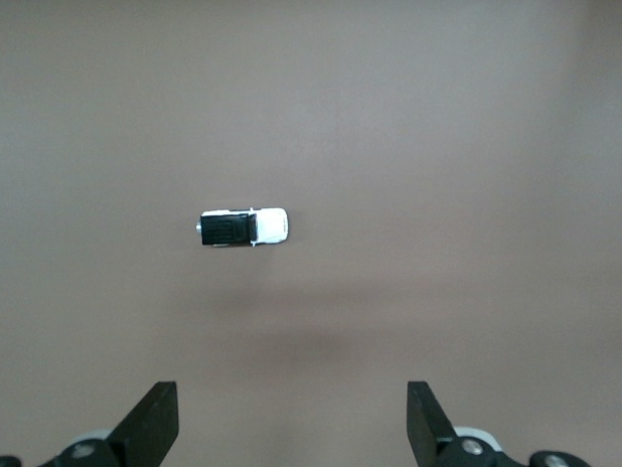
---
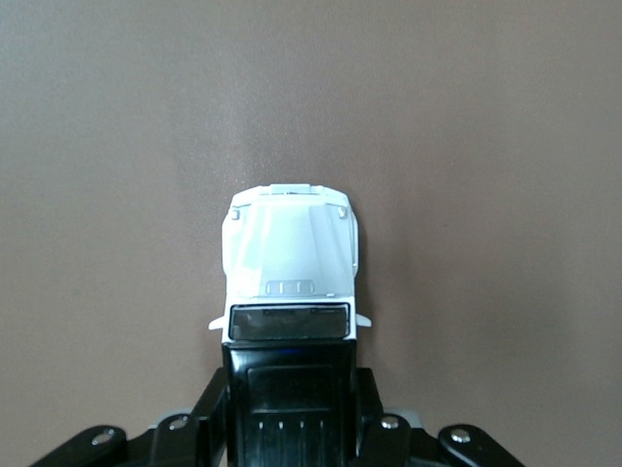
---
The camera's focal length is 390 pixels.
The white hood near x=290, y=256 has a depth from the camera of 13.7 centimetres.
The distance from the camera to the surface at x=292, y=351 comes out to 12.5 centimetres.
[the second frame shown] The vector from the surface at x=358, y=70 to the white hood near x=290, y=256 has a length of 8.6 centimetres.
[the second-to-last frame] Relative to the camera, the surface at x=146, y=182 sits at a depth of 61.2 centimetres.
